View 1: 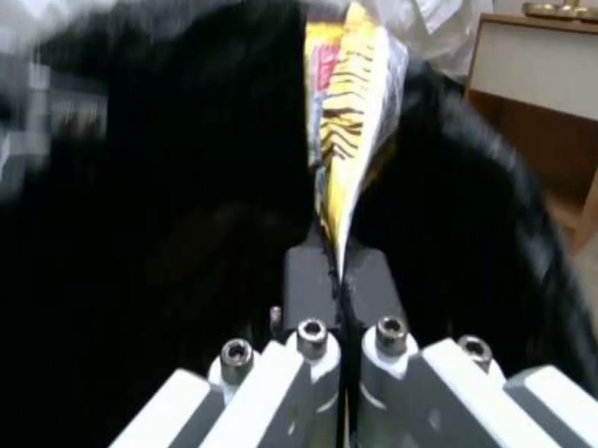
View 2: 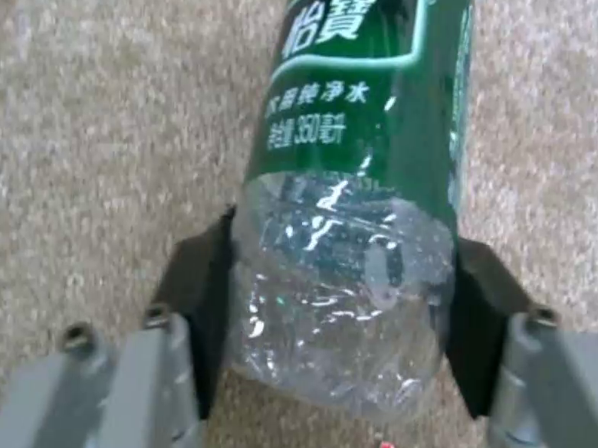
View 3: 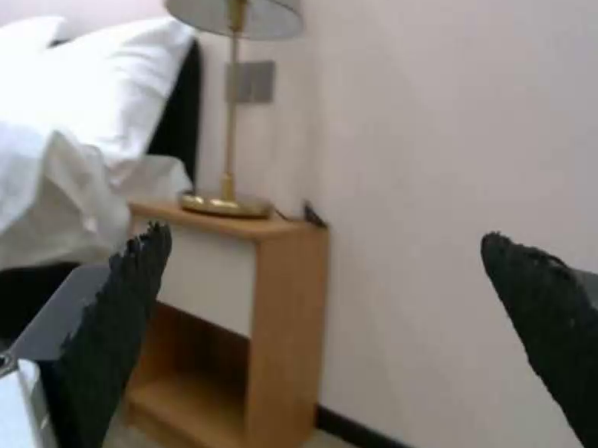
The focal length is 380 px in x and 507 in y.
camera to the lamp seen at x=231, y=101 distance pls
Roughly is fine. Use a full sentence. The lamp seen at x=231, y=101 appears at a camera distance of 930 millimeters.
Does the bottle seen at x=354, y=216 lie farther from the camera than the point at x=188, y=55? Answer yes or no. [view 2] No
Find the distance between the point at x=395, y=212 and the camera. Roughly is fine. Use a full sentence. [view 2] The point at x=395, y=212 lies at roughly 88 millimeters from the camera.
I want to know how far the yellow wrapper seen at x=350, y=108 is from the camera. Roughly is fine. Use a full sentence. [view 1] From where the picture was taken, the yellow wrapper seen at x=350, y=108 is about 135 millimeters away.
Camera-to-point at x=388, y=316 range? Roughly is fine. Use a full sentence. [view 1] The point at x=388, y=316 lies at roughly 93 millimeters from the camera.
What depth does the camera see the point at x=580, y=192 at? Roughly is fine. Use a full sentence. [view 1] Seen from the camera, the point at x=580, y=192 lies at a depth of 1179 millimeters.
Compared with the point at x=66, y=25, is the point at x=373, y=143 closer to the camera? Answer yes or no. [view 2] Yes
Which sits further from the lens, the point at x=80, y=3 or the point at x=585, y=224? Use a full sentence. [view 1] Of the point at x=585, y=224 and the point at x=80, y=3, the one sitting further away is the point at x=585, y=224.
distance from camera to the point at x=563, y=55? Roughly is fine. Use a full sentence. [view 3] The scene depth at the point at x=563, y=55 is 765 millimeters.
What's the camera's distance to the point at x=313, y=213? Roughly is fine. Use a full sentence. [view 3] The z-distance from the camera to the point at x=313, y=213 is 975 millimeters.
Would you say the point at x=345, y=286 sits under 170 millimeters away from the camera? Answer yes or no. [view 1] Yes
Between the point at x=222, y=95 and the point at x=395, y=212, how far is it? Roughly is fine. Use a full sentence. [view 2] The Euclidean distance from the point at x=395, y=212 to the point at x=222, y=95 measures 83 millimeters.
